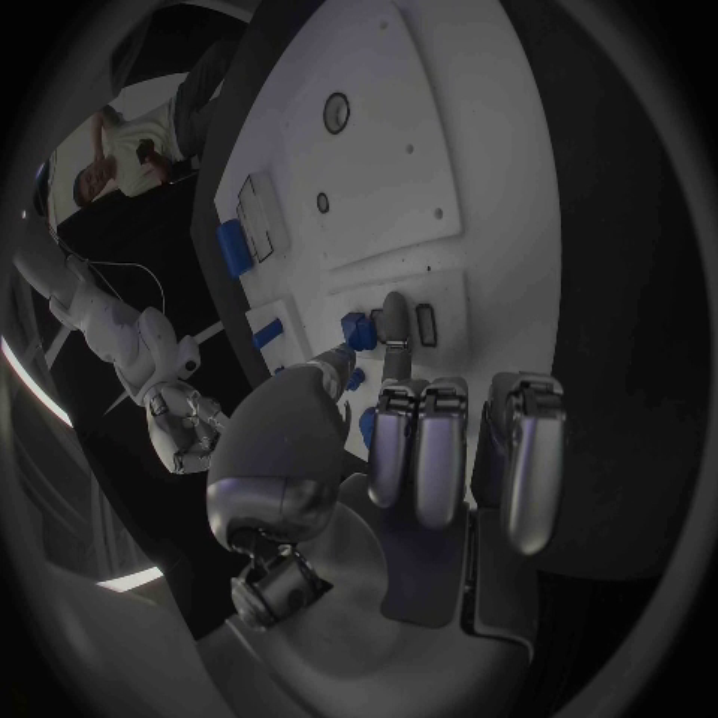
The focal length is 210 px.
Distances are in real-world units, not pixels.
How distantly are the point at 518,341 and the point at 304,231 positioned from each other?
0.176m

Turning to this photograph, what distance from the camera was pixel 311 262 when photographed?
0.173m

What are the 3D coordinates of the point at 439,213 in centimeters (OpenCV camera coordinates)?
(3.9, -6.1, 9.1)

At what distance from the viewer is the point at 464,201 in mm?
86

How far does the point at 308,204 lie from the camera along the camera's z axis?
5.35 inches

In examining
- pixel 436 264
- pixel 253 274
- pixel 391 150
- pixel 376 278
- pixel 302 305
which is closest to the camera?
pixel 391 150

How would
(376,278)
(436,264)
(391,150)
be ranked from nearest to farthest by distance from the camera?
(391,150)
(436,264)
(376,278)

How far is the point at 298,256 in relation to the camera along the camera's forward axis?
0.181 metres

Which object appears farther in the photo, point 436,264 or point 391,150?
point 436,264

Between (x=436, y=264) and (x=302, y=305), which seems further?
(x=302, y=305)

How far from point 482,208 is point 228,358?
3.788 feet

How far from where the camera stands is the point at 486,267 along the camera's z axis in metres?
0.094

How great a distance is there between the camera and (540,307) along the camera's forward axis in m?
0.082

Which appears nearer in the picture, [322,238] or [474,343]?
[474,343]

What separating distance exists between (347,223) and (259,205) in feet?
0.334

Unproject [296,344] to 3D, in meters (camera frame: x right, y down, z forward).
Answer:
(-0.076, -0.014, 0.229)

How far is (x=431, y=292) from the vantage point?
11.3 cm

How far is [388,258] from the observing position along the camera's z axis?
128 mm

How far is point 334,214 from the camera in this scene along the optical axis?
0.418 ft

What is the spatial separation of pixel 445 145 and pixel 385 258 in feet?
0.223

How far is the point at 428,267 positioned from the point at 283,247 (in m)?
0.138

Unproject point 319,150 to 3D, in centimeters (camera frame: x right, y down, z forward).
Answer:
(-3.0, -11.4, 10.9)

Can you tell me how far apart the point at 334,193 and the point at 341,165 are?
0.017m
